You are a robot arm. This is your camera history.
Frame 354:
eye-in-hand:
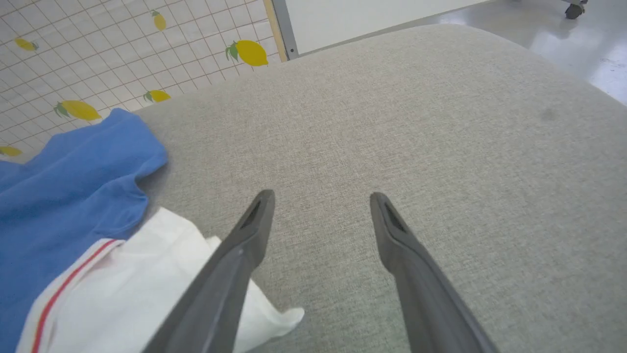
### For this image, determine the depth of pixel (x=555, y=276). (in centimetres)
About 12.4 cm

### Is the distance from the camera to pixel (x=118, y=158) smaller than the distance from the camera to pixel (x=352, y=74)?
Yes

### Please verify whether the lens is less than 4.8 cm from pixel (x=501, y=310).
No

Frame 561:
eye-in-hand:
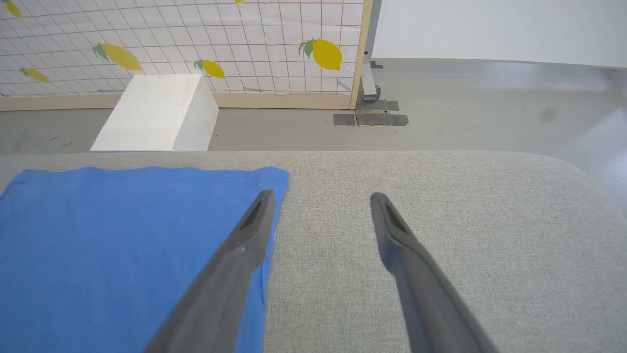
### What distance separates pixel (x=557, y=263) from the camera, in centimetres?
About 23.9 cm

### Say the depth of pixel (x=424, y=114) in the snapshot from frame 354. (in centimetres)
About 21.2 cm

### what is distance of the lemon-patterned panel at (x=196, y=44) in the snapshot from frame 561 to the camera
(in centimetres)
About 64.6 cm

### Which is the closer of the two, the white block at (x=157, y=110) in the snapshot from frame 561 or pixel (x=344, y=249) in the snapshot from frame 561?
Pixel (x=344, y=249) in the snapshot from frame 561

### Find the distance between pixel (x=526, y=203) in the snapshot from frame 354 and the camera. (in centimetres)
About 15.0 cm

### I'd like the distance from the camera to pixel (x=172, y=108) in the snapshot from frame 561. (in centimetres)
About 65.6 cm

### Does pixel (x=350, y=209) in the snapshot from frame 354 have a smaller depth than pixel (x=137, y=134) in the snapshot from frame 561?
Yes

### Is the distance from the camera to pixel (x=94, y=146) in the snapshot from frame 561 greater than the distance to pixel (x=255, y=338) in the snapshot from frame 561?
Yes

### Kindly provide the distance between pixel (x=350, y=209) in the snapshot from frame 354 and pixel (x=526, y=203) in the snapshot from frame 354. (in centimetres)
About 11.1 cm

